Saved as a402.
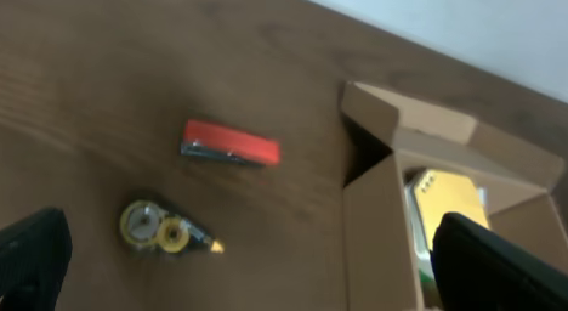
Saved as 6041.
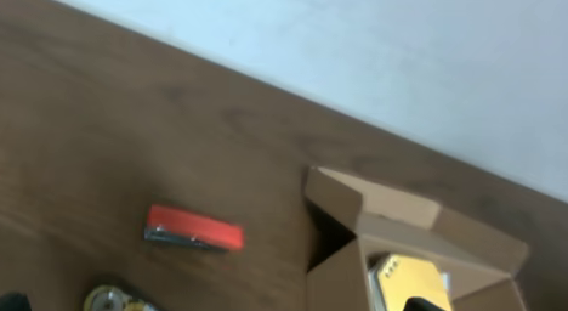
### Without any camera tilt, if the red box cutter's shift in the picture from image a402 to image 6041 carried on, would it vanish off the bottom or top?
bottom

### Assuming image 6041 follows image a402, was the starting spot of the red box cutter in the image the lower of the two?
no

